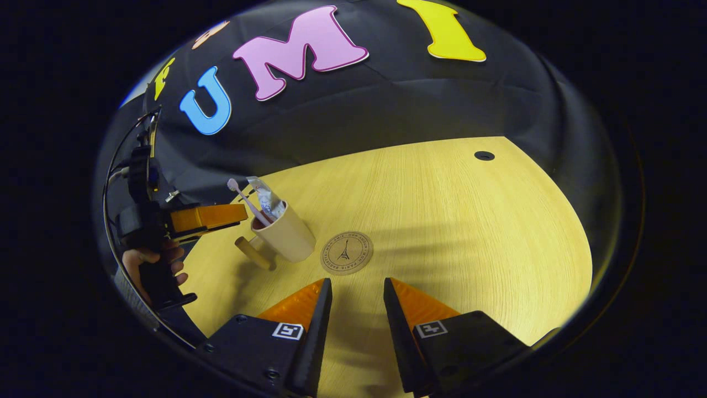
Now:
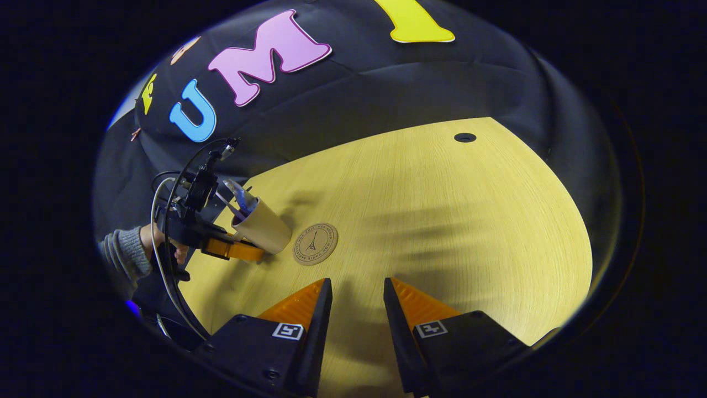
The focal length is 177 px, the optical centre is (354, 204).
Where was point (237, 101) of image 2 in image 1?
[258, 95]
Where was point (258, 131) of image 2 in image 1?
[274, 130]
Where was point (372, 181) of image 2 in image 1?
[401, 192]
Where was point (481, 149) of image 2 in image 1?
[500, 168]
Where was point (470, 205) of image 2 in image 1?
[497, 219]
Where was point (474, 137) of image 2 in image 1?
[492, 155]
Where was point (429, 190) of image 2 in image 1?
[460, 204]
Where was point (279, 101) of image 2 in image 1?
[304, 100]
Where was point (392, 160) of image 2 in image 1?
[418, 172]
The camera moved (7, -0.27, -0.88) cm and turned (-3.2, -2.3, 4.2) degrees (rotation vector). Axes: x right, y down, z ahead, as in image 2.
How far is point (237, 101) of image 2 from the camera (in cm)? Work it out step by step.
In image 1: (258, 95)
Lens distortion: too large to triangulate
Depth ≈ 39.5 cm
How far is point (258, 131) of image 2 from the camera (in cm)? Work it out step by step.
In image 1: (274, 130)
Lens distortion: too large to triangulate
Depth ≈ 52.9 cm
